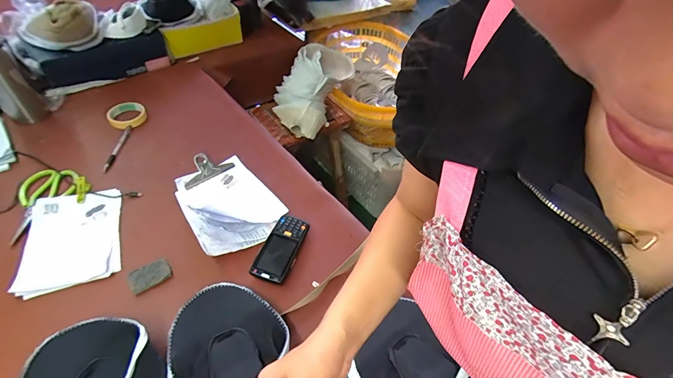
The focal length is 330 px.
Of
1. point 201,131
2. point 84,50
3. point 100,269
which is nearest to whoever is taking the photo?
point 100,269

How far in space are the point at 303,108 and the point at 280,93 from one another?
11.6 cm

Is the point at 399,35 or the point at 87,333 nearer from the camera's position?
the point at 87,333

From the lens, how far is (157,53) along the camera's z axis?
102.9 centimetres

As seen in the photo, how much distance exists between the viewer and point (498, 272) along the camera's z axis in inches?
9.15

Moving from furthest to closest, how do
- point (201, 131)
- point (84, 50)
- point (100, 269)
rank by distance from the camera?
1. point (201, 131)
2. point (84, 50)
3. point (100, 269)

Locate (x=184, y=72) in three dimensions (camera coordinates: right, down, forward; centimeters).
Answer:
(-47.6, -36.6, 104.1)

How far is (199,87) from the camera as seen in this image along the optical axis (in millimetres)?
1050

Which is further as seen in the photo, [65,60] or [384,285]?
[65,60]

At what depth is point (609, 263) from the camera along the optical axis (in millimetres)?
182

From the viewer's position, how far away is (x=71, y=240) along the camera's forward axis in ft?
2.080

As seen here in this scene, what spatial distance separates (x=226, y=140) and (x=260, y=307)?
0.816 meters

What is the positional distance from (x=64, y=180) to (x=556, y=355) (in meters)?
0.904

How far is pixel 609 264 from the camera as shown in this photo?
0.182 m

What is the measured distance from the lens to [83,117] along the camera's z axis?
0.867m

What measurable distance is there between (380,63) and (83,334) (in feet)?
4.461

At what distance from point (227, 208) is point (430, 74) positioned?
1.906ft

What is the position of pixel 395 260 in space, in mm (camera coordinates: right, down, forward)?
(75, 90, 421)

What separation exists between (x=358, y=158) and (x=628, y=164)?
4.032 ft

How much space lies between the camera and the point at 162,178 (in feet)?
2.548

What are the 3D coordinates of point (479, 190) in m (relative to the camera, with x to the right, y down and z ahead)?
(0.105, 0.001, 0.244)

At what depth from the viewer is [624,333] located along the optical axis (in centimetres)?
18.2

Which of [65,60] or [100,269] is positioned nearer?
[100,269]
